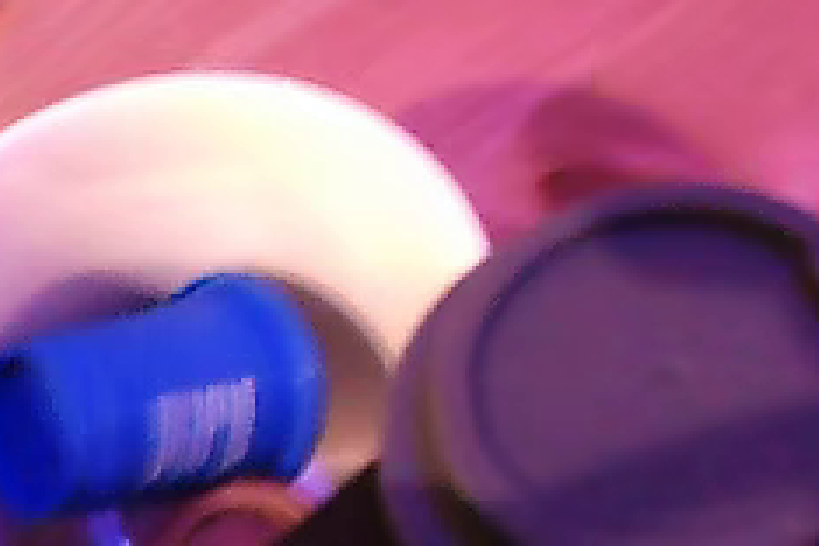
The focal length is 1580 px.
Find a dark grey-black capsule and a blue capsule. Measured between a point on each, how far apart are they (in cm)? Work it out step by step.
Dark grey-black capsule: at (670, 425), depth ≈ 8.6 cm
Blue capsule: at (152, 393), depth ≈ 22.3 cm
Difference in the image plane ≈ 7.2 cm
Depth difference = 22.3 - 8.6 = 13.7 cm
Total distance = sqrt(difference in the image plane^2 + depth difference^2) = sqrt(7.2^2 + 13.7^2) = 15.5 cm
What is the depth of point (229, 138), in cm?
22.6
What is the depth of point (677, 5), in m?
0.336
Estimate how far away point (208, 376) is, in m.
0.229
